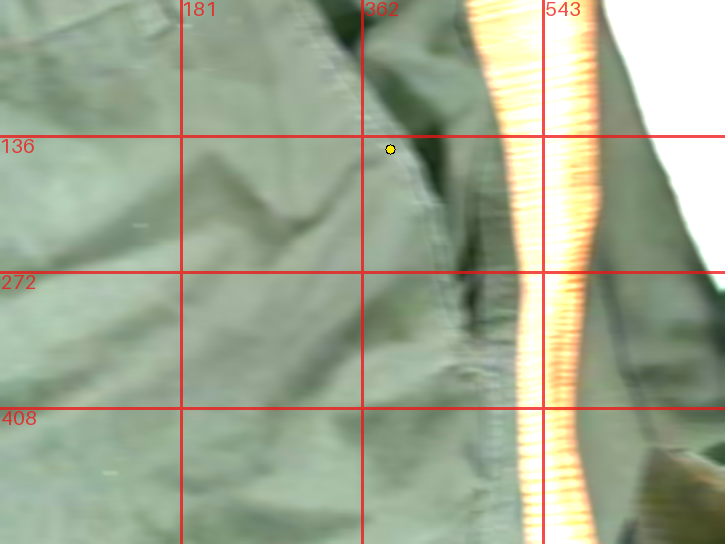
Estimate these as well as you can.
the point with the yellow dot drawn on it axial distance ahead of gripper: 140 millimeters.
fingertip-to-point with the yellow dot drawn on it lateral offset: 23 millimeters right.
